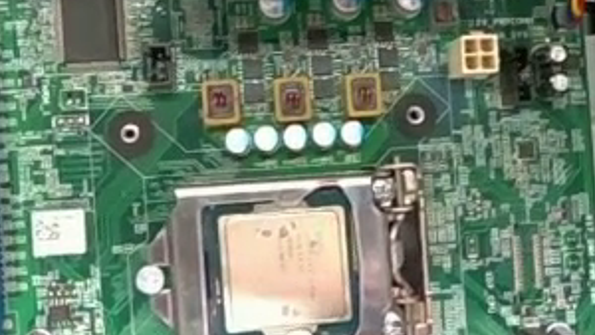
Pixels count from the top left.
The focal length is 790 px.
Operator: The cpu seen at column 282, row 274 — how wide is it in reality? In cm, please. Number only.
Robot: 3.3
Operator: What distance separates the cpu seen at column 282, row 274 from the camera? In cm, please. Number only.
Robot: 20.2
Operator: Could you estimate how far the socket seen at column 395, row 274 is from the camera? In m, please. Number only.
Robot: 0.209
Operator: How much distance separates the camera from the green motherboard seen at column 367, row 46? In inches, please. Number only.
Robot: 8.3
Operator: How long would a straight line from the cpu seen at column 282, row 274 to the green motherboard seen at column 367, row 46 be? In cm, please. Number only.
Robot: 6.5
